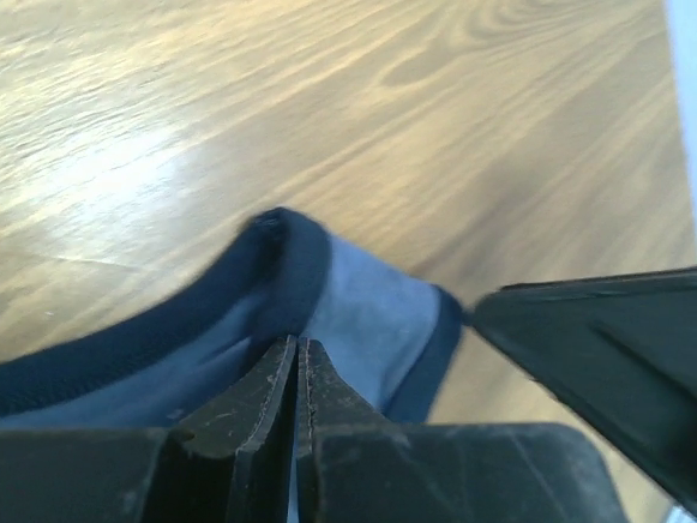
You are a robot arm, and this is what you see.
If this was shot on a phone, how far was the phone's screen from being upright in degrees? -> 51
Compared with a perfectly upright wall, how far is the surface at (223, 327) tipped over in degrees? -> 86
